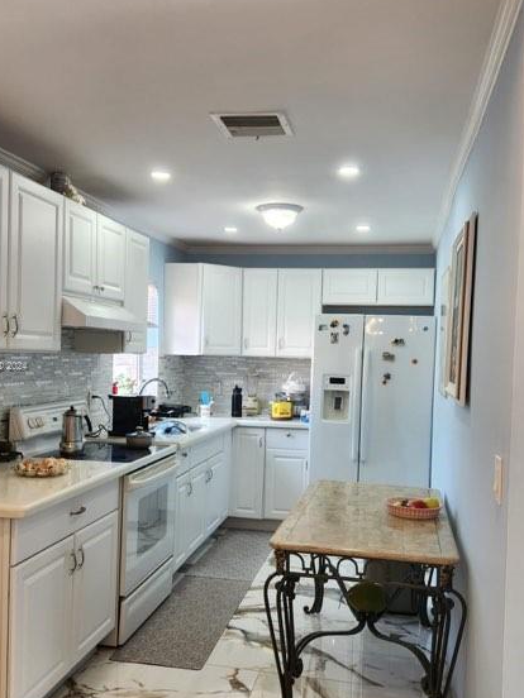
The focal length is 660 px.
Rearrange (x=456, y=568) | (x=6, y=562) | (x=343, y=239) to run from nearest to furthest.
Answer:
1. (x=6, y=562)
2. (x=456, y=568)
3. (x=343, y=239)

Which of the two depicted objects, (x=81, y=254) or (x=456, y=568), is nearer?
(x=456, y=568)

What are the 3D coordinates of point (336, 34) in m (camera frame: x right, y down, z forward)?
(0.23, -0.96, 2.03)

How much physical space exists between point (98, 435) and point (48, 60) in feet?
7.87

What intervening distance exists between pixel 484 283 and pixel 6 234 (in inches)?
76.4

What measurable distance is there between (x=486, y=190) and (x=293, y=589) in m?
1.63

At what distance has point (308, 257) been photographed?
19.5 ft

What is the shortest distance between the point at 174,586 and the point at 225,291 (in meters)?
2.61

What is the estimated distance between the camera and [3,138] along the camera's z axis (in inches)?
122

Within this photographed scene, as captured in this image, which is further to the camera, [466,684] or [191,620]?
[191,620]

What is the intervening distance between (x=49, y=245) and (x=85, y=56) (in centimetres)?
114

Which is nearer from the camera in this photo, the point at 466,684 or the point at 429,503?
the point at 466,684

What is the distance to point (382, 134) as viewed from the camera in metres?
2.89

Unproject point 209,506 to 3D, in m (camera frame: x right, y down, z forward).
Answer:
(-0.38, 1.15, 4.77)

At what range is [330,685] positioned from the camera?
9.39ft

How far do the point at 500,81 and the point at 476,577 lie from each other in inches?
62.9

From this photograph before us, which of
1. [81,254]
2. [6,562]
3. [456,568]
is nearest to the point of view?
[6,562]

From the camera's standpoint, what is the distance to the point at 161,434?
164 inches

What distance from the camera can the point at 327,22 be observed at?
1.95 meters

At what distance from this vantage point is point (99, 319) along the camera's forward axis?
11.2 ft

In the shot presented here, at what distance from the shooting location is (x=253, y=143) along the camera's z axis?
121 inches

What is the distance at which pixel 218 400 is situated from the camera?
6.08 metres

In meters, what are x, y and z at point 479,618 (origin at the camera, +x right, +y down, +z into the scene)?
(0.70, 0.87, 2.08)
